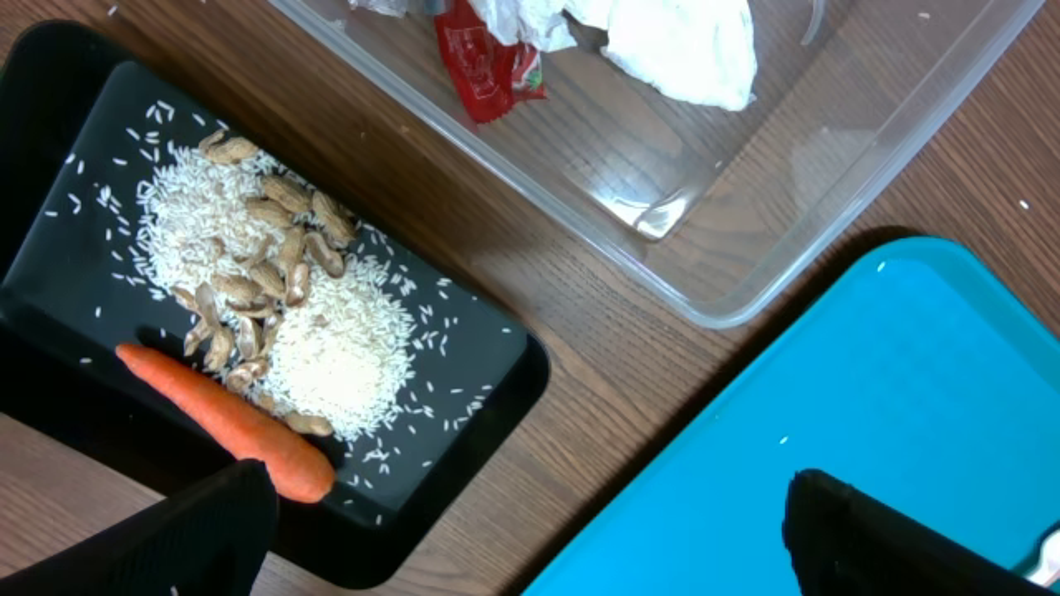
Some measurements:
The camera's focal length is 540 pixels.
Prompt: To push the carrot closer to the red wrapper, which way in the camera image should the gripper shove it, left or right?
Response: right

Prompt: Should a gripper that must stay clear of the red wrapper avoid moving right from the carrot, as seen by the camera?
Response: yes

